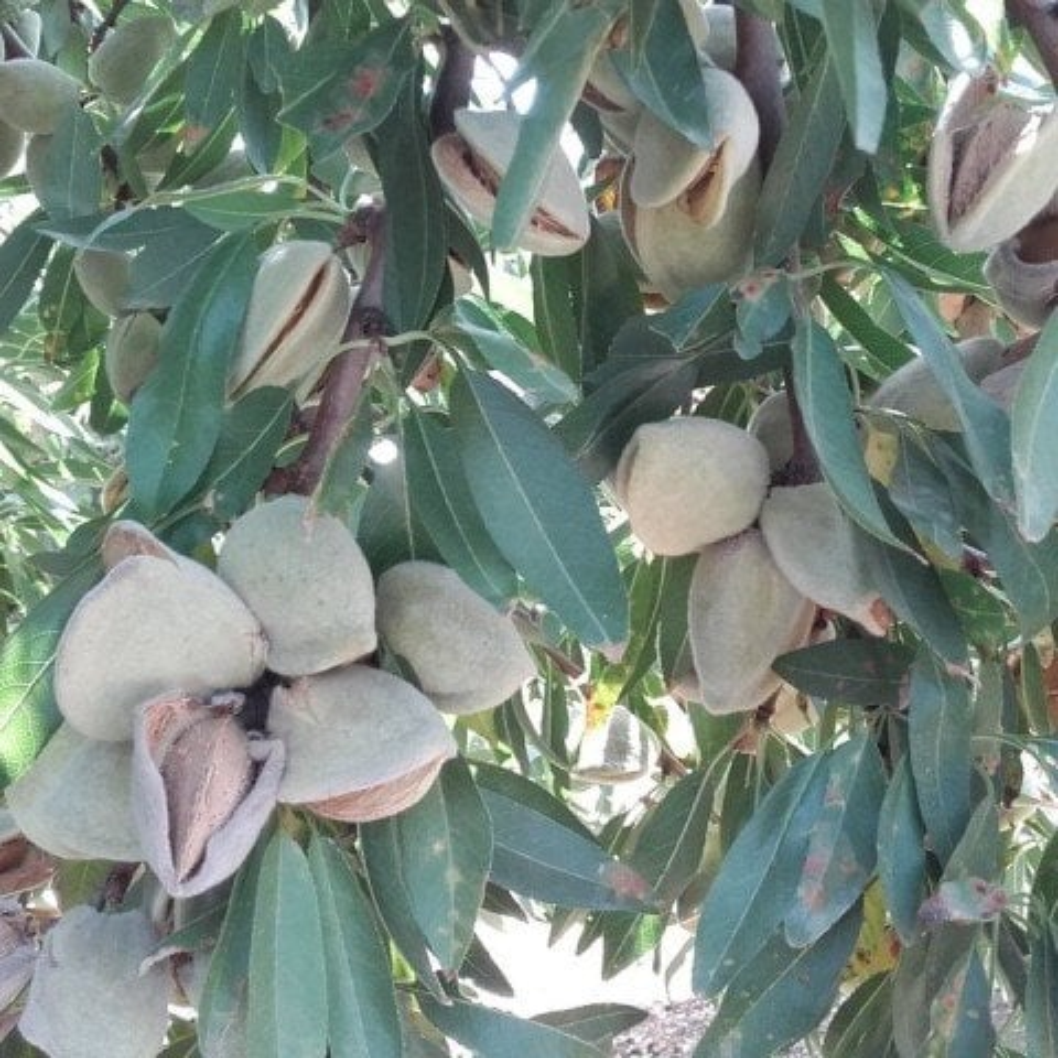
Query: What distance separates the thin twig at pixel (344, 364) from the camera?
Result: About 48.4 centimeters
Query: Estimate the true distance between the cracked almond husk at pixel (153, 642) and the almond cluster at pixel (741, 552).
Result: About 13.7 centimeters
Query: distance camera the green leaf at pixel (188, 382)
Result: About 48.5 centimeters
Query: Let me know the depth of the cracked almond husk at pixel (153, 642).
Result: About 41.9 centimeters
